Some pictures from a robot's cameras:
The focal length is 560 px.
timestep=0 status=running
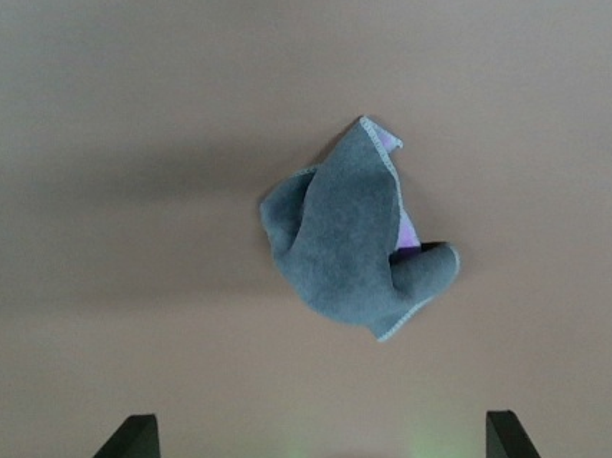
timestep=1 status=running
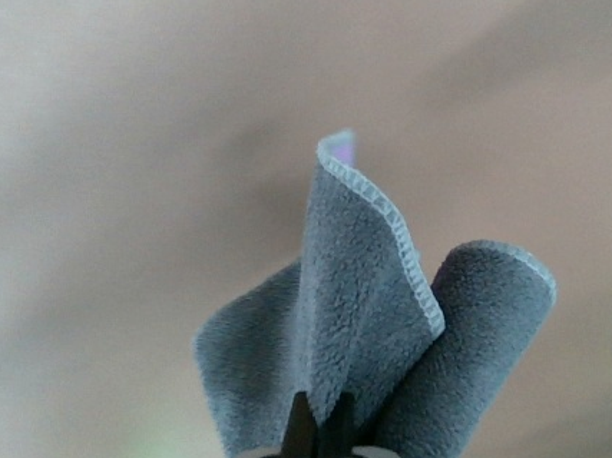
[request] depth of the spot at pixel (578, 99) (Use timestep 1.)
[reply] 0.383m
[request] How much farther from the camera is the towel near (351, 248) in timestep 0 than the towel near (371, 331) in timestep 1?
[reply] 0.243m
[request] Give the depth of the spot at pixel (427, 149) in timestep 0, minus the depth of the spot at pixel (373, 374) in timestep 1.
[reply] 0.257m
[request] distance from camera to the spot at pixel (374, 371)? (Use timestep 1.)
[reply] 0.153m
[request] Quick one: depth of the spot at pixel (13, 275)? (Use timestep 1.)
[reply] 0.514m
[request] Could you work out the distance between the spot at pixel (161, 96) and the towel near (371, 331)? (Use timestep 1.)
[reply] 0.306m
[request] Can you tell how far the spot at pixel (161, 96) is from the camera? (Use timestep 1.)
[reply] 0.405m
